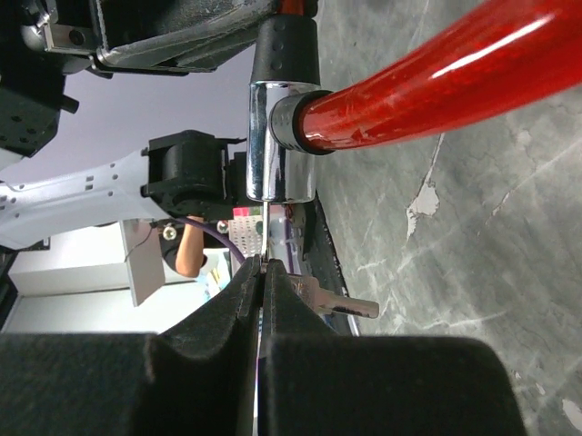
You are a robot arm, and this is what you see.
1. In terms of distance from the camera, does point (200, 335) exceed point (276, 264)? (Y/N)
N
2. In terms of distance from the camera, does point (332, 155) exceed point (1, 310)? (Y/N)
N
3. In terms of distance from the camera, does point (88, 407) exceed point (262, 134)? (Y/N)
N
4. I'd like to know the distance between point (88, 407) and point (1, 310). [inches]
approx 152.5 inches
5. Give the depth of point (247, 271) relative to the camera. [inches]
It's roughly 4.9 inches from the lens.
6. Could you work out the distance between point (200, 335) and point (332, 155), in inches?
About 8.9 inches, straight-line.
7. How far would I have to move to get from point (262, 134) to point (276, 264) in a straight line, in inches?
Straight line: 1.7 inches.
